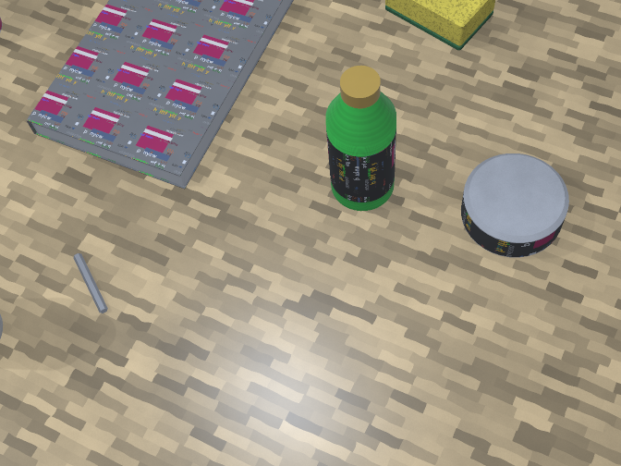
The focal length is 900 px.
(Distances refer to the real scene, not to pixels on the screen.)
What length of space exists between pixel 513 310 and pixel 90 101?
1.388 ft

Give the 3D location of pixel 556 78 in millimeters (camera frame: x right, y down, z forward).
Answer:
(227, -143, 835)

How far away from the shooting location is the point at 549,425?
68.7cm

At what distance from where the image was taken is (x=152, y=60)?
847 mm

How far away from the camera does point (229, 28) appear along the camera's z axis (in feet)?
2.818

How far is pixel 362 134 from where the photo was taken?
2.254 ft

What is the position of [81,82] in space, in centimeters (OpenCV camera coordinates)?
(-21.5, -14.1, 84.0)

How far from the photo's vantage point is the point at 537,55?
2.786 ft

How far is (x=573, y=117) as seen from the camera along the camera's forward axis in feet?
2.671

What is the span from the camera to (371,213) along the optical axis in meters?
0.782

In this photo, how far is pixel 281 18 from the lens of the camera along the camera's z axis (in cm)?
88.9

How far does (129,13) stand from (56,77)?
9.7 cm

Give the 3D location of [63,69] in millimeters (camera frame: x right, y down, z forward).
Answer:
(-235, -155, 849)

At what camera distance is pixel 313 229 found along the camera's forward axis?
77.8 cm

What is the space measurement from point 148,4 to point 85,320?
326mm
